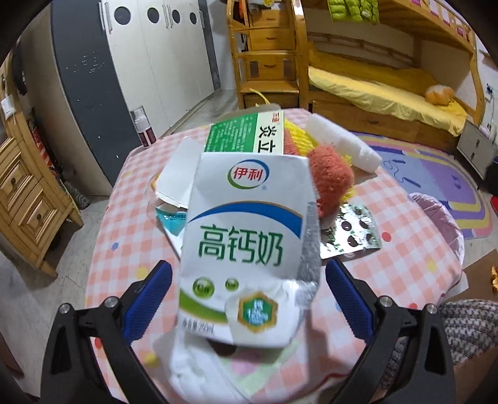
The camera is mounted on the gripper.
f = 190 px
Grasp planning: width of the crushed white milk carton at (249, 265)?
7.3 cm
